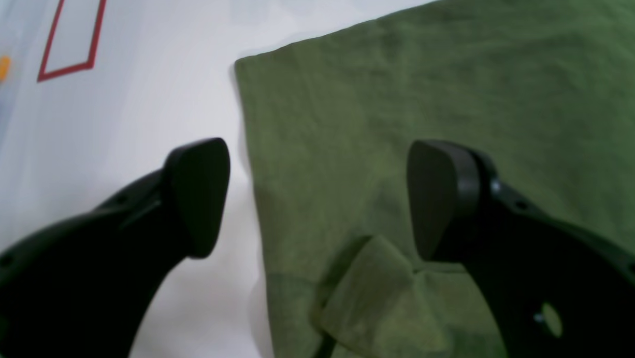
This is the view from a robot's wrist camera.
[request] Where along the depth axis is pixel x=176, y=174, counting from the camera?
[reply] Its depth is about 7.6 centimetres.
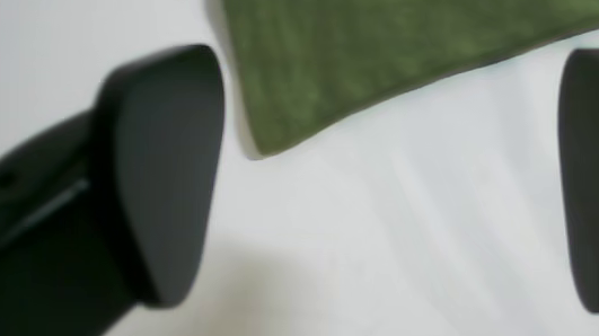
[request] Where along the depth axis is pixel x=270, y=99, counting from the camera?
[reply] Its depth is about 23.1 centimetres.
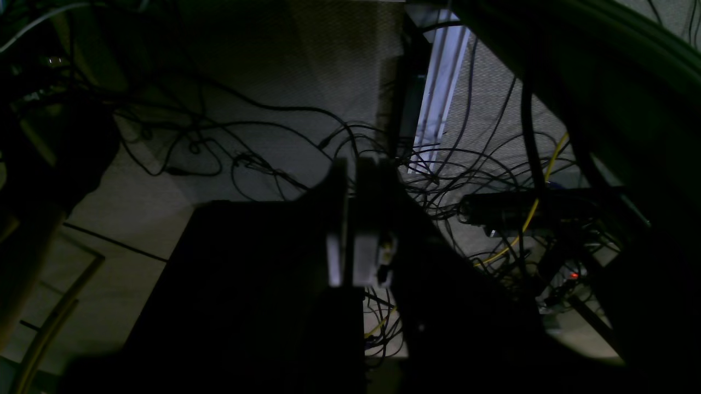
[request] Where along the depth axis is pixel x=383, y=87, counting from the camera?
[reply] Its depth is about 61.8 centimetres.
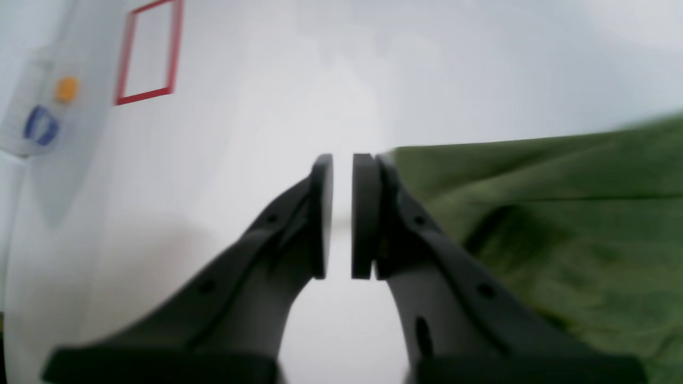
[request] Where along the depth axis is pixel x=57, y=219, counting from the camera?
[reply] Its depth is about 35.9 centimetres.
